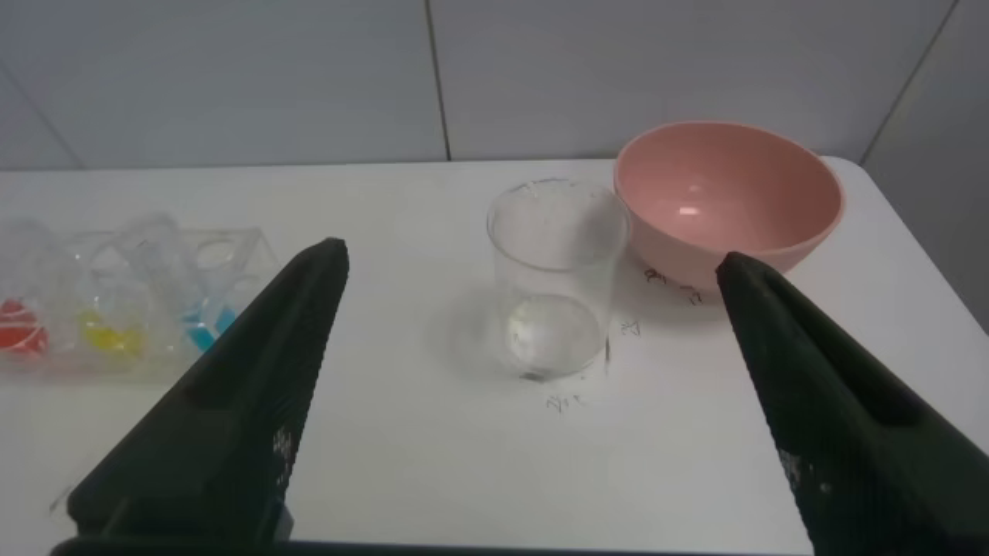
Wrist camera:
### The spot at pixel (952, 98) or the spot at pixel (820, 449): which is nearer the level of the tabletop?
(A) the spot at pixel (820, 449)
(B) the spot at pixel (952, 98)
B

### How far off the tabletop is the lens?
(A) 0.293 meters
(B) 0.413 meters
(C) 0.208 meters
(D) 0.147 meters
A

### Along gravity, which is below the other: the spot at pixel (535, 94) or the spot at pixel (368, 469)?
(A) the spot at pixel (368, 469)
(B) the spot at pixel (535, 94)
A

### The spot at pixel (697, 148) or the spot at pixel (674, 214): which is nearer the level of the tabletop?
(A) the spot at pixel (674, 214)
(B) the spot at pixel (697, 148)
A

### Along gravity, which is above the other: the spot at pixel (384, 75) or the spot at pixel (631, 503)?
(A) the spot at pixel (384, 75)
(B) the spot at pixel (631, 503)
A

